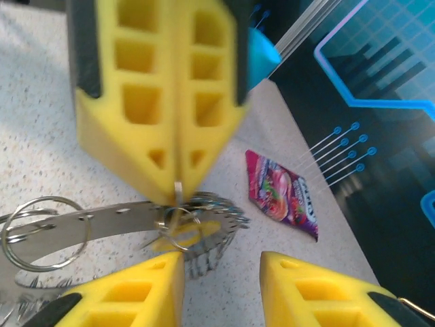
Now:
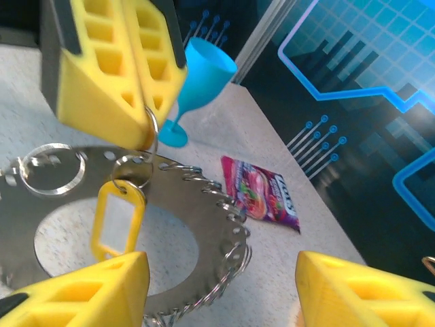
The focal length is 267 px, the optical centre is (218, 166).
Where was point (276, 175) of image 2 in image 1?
[299, 177]
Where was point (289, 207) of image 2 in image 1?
[310, 212]
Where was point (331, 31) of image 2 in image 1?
[376, 35]
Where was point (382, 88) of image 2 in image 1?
[424, 102]
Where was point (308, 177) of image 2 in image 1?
[329, 184]
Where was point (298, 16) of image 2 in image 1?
[342, 15]
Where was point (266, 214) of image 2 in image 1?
[286, 217]
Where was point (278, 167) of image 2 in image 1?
[299, 169]
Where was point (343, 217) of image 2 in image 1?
[360, 230]
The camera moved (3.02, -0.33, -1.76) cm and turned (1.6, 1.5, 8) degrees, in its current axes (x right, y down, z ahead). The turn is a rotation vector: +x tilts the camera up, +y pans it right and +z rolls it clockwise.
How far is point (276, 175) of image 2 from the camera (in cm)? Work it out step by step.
In image 1: (299, 177)
Lens distortion: small
Corrected for the turn = (299, 177) rotated by (-1.6, -1.5, -8) degrees = (293, 174)
Disparity in x = 293 - 276 = 17 px
Pixels from centre = 293 - 218 = 75 px
Depth = (focal length × move right - pixels from centre × move ahead) / disparity = (267 × 3.02 - 75 × (-1.76)) / 17 = (806.34 - (-132)) / 17 = 938.34 / 17 = 55.2 cm
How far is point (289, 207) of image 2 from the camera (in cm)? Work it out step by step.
In image 1: (310, 212)
Lens distortion: small
Corrected for the turn = (310, 212) rotated by (-1.6, -1.5, -8) degrees = (309, 207)
Disparity in x = 309 - 289 = 20 px
Pixels from centre = 309 - 218 = 91 px
Depth = (focal length × move right - pixels from centre × move ahead) / disparity = (267 × 3.02 - 91 × (-1.76)) / 20 = (806.34 - (-160.16)) / 20 = 966.5 / 20 = 48.3 cm
